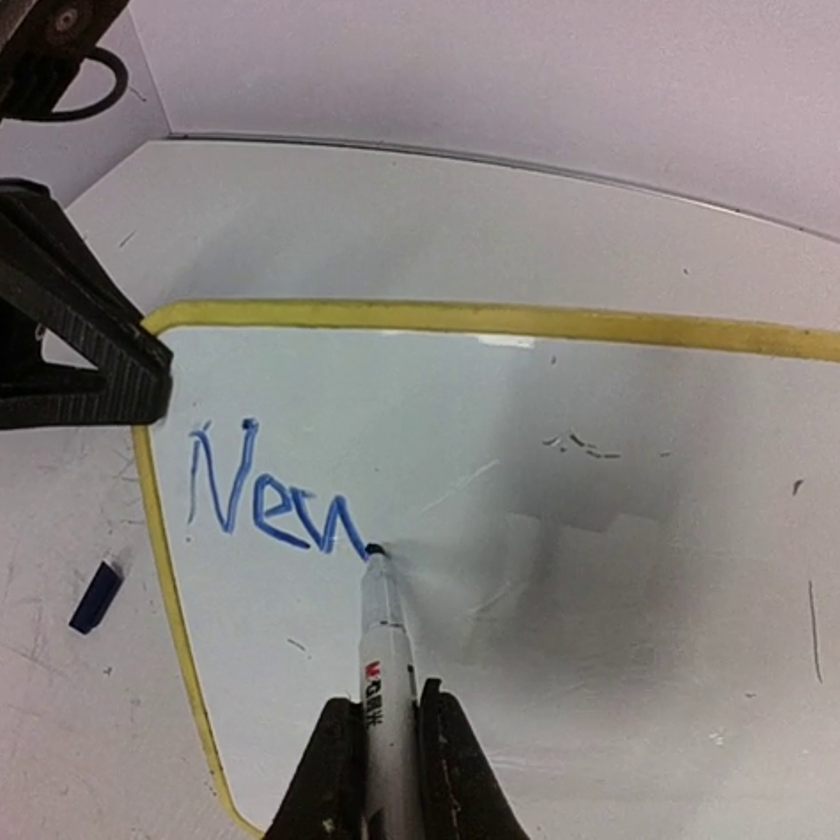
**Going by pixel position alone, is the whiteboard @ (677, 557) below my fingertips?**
no

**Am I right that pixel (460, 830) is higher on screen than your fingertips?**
no

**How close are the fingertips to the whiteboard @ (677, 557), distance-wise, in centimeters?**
7.2 cm

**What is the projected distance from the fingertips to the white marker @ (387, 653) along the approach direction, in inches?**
0.6 in

